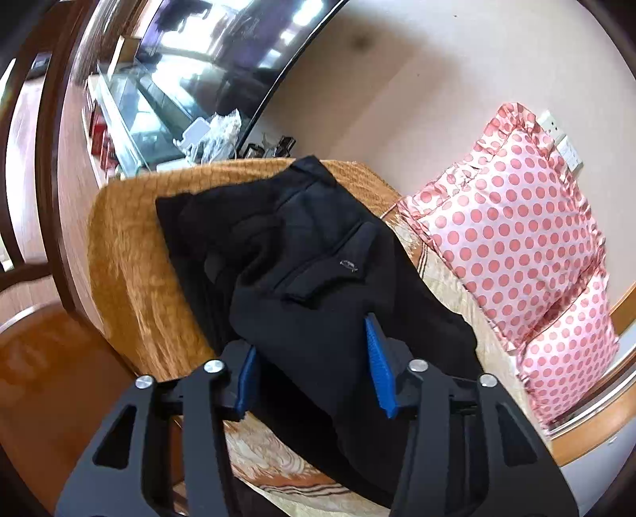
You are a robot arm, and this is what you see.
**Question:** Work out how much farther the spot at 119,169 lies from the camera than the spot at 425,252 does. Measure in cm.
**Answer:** 23.1cm more distance.

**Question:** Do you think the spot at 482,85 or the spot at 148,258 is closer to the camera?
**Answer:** That's the spot at 148,258.

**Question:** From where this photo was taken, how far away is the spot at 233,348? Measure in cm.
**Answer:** The depth is 9.0cm.

